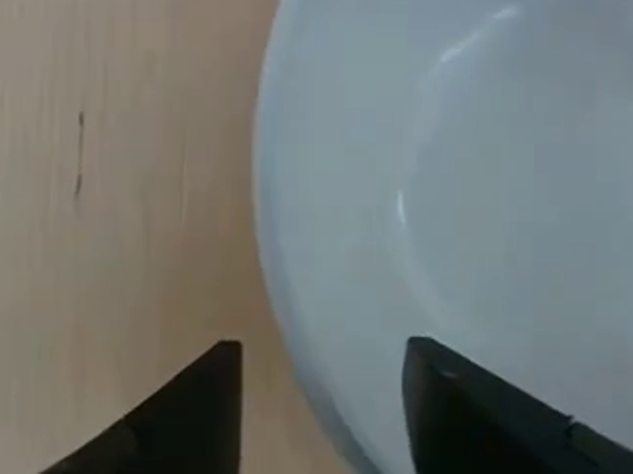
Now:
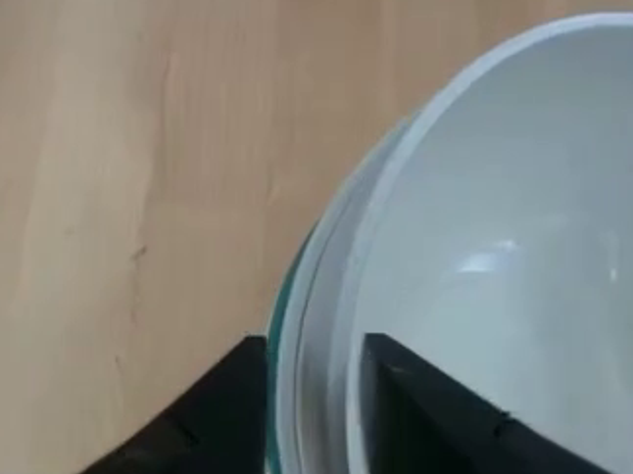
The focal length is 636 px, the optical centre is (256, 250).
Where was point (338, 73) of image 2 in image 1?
out of view
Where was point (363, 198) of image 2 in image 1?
moved
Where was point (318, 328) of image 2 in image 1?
moved
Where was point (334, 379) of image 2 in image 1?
moved
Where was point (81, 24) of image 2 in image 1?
out of view
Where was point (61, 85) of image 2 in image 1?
out of view
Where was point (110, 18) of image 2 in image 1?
out of view
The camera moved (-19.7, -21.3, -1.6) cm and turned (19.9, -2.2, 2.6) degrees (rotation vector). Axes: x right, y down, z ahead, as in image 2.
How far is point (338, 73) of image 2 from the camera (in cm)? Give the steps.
In image 1: out of view, so can't triangulate
Estimated depth ≈ 28.0 cm
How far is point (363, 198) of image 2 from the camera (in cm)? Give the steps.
In image 1: it moved, so can't triangulate
Estimated depth ≈ 11.2 cm
